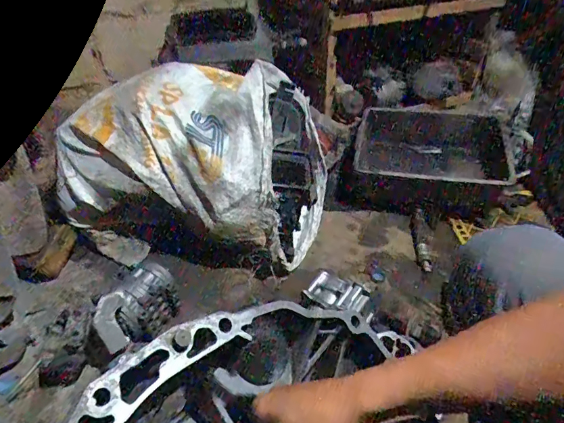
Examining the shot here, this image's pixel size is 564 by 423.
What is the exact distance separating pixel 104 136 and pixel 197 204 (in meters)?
0.252

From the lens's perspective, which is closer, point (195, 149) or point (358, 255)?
point (195, 149)

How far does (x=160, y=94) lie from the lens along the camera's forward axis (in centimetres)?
86.2

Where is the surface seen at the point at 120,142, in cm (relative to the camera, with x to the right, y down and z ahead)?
(-34.1, -14.5, 87.4)

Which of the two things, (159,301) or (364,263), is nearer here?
(159,301)

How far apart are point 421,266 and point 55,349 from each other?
829 mm

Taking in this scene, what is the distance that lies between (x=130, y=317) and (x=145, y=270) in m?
0.102

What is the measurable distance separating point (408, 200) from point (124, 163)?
2.210ft

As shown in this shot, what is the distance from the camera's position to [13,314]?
0.823 m

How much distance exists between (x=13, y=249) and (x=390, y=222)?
2.889ft

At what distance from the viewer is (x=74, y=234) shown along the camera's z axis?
3.166 feet

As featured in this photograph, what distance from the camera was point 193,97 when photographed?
90.4 cm

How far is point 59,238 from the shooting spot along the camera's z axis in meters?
0.948

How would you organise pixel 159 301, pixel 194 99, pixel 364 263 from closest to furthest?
pixel 159 301 < pixel 194 99 < pixel 364 263

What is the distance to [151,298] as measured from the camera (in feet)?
2.664

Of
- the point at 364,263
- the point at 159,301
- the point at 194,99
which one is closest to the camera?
the point at 159,301

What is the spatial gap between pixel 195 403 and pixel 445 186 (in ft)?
2.548

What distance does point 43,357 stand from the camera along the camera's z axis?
81.4 cm

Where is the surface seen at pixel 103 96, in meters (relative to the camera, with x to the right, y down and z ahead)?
(-0.381, -0.244, 0.884)

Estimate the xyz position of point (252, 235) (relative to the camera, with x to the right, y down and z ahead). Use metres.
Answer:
(-0.063, 0.052, 0.895)

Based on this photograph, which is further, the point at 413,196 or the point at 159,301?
the point at 413,196

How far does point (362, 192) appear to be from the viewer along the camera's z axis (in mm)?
1084

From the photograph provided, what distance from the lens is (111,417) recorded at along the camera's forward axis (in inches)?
11.90
